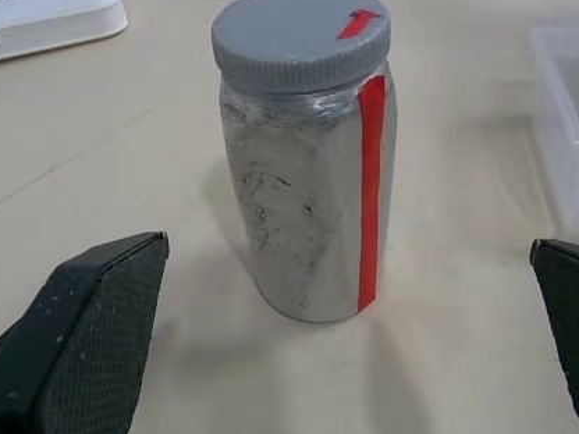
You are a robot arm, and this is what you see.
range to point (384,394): 0.166 metres
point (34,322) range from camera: 0.068 metres
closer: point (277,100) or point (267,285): point (277,100)
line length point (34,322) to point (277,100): 0.080 metres
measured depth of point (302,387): 0.172 metres
